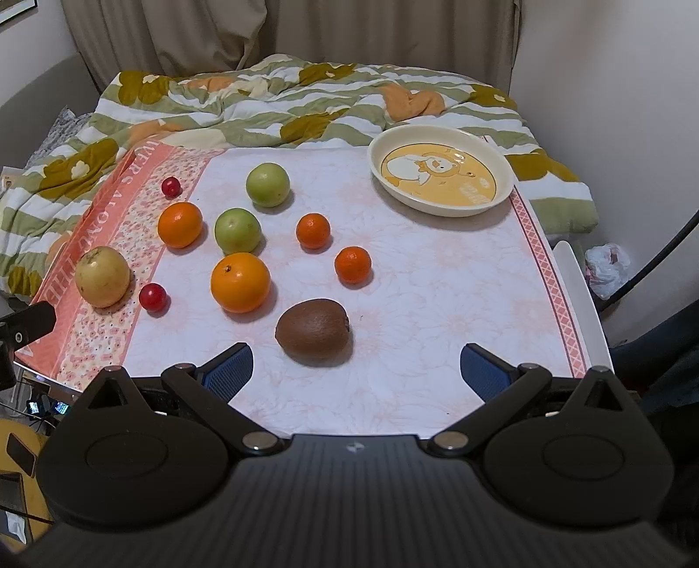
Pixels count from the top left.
Measured from the camera, pixel column 293, row 357 is 0.28 m away.
Between pixel column 98, row 283 and pixel column 503, row 418, the one lying at greater depth is pixel column 98, row 283.
Of the pair pixel column 93, row 123 and pixel column 224, row 380, the one farther out is pixel column 93, row 123.
When pixel column 123, row 177 and pixel column 131, row 371 are compared by distance to the camera, the closer is pixel column 131, row 371.
Pixel column 131, row 371 and pixel column 123, row 177 sit about 0.37 m from each other.
Pixel column 93, row 123 and pixel column 98, row 283 sit about 1.06 m from each other.
The distance separating pixel column 503, row 418 and pixel column 293, row 357 is roughly 0.24 m.
